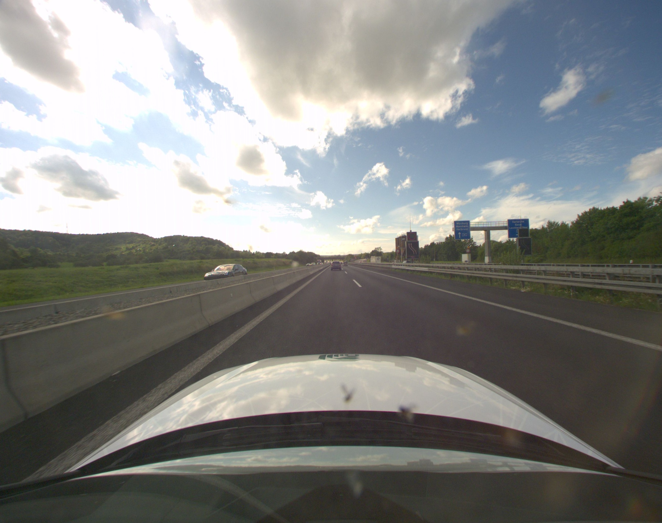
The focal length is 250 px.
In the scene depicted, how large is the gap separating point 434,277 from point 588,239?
53394 millimetres

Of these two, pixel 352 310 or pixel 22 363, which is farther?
pixel 352 310

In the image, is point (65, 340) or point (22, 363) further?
point (65, 340)

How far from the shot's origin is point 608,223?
4545cm

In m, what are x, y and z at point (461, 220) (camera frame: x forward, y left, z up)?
(46.31, -23.46, 7.29)

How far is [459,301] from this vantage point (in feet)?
29.6

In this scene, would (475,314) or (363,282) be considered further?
(363,282)

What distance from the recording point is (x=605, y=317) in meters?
6.22

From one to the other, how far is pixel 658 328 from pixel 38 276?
38640 millimetres

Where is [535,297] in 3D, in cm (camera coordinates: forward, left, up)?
(966, -780, -145)

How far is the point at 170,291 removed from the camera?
8.75m

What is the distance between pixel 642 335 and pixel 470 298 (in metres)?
4.88

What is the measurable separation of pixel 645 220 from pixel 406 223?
137 feet

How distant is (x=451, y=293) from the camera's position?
36.2ft

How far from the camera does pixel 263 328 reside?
582 cm

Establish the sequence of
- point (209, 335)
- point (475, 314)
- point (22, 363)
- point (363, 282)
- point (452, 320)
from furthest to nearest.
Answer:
1. point (363, 282)
2. point (475, 314)
3. point (452, 320)
4. point (209, 335)
5. point (22, 363)

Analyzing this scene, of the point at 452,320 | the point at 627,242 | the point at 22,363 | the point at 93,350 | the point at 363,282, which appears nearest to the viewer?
the point at 22,363

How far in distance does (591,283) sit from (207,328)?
504 inches

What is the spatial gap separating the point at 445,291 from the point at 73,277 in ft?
108

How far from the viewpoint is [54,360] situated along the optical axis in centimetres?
285

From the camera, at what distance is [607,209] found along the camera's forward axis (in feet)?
150

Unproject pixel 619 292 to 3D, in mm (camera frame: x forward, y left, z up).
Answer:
(9632, -11029, -1232)

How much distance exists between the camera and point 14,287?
18421 mm
